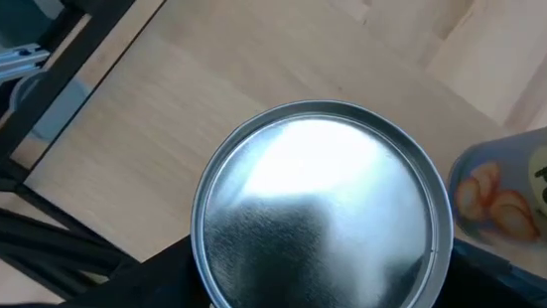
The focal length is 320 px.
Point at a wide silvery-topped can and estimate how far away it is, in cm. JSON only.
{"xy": [323, 220], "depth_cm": 8.9}
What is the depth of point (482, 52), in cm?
37.6
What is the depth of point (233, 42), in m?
0.20
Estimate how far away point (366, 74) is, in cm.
20.3
